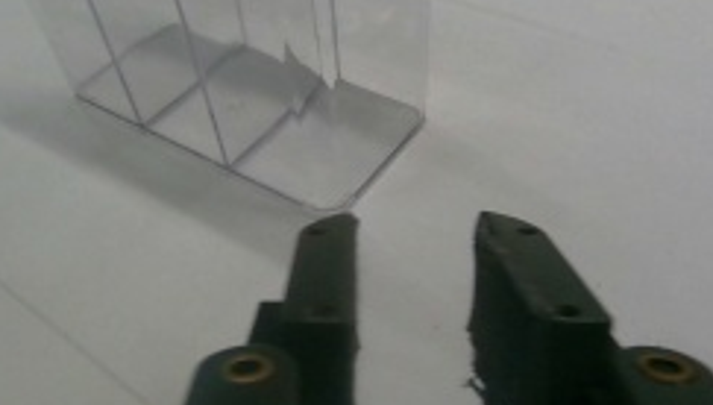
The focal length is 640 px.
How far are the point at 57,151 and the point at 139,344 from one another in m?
0.092

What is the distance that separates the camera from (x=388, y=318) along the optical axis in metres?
0.172

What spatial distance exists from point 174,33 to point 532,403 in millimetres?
150

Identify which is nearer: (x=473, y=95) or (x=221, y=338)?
(x=221, y=338)

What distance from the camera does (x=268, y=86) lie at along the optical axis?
18.1cm

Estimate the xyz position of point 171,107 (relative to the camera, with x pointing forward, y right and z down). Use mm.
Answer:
(210, -60, -31)

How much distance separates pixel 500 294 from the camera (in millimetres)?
90

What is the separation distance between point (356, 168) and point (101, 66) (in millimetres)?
93

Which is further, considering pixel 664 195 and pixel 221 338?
pixel 664 195

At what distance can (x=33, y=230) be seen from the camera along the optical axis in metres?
0.202

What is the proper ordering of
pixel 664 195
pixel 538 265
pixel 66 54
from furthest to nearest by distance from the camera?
1. pixel 66 54
2. pixel 664 195
3. pixel 538 265

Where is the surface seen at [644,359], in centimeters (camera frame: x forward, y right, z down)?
(7.2, 3.3, 1.8)

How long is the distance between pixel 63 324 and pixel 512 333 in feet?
0.459

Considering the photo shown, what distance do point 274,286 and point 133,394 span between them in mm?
47

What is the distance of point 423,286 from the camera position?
0.178 m

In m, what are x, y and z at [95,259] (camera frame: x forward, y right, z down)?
(0.193, -0.079, 0.017)

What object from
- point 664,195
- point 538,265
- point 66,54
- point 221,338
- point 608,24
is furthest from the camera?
point 608,24

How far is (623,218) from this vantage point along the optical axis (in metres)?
0.189

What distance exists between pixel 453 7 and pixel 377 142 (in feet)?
0.317

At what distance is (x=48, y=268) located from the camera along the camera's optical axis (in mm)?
192

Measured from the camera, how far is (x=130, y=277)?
7.38 inches

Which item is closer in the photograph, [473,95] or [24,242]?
[24,242]

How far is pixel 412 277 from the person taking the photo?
180 mm
